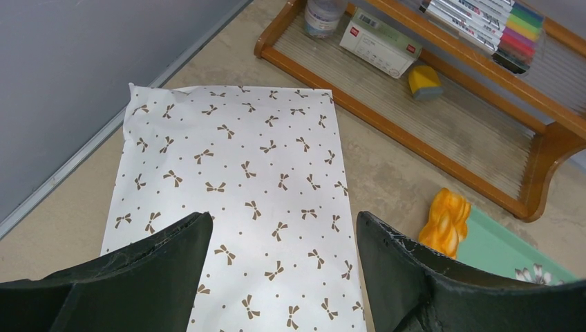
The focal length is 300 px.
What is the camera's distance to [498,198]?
17.80 inches

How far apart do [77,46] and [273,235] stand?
0.30 metres

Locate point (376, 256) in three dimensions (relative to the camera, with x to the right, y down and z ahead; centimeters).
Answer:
(3.0, 3.3, 11.2)

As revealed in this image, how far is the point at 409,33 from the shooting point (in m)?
0.44

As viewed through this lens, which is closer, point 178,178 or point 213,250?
point 213,250

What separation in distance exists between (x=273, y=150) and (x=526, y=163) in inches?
18.36

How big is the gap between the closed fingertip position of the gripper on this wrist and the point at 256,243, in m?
0.12

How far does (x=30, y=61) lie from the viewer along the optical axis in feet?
0.95

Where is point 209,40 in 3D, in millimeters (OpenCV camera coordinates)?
(-145, -211, 486)

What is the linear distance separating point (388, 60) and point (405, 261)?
43.4 cm

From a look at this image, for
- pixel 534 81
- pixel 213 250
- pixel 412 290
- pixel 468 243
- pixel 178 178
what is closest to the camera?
pixel 412 290

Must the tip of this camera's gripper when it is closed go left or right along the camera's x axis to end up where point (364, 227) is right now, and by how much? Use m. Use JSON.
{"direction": "right", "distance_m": 0.037}

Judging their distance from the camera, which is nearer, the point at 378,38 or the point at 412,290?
the point at 412,290

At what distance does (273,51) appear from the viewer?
44.8 cm

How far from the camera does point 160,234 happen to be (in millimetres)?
107

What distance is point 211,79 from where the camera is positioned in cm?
43.5

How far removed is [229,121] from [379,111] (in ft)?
0.87

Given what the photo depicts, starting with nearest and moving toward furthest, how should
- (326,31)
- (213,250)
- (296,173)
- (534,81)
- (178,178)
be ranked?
(213,250) < (178,178) < (296,173) < (534,81) < (326,31)

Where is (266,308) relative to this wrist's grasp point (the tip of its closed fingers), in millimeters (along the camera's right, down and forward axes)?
(-17, 87, 86)

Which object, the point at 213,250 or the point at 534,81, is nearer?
the point at 213,250

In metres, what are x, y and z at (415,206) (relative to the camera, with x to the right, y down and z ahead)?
(0.175, 0.055, 0.438)

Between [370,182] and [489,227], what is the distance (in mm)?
197

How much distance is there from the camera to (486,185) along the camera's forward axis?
1.497 feet

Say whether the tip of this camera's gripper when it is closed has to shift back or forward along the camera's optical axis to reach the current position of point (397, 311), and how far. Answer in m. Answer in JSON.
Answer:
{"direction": "back", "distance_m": 0.057}

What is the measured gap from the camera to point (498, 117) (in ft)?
1.71

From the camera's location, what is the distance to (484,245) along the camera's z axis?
43.8 centimetres

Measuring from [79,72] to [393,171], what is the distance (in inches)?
16.92
